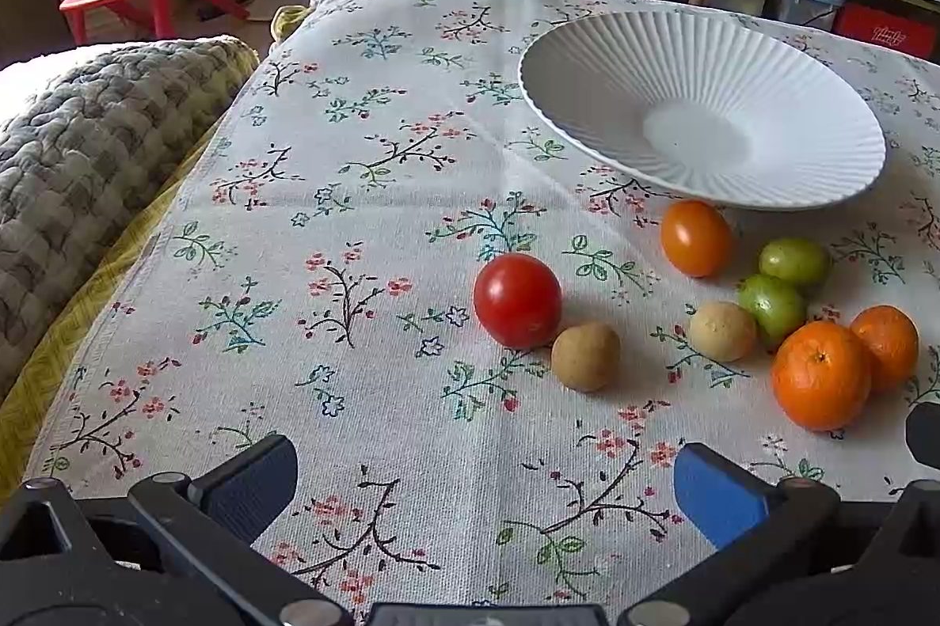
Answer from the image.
### Someone behind the camera has a finger on the red tomato at (x=516, y=300). Should I tell them to slide it right or left to reach the orange tomato at (x=696, y=237)?
right

### After a horizontal flip of this frame, like a selfie preview, where would the white ribbed plate at (x=614, y=83) appear: left or right?
left

